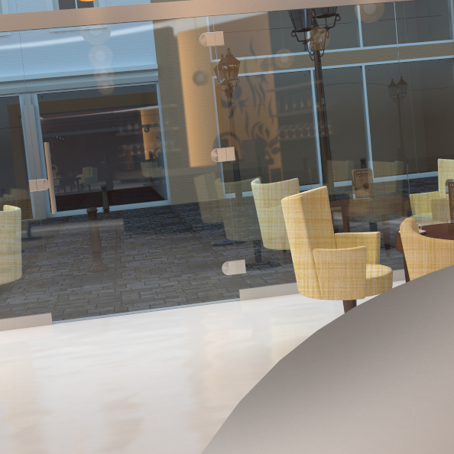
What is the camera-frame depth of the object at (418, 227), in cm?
444.1
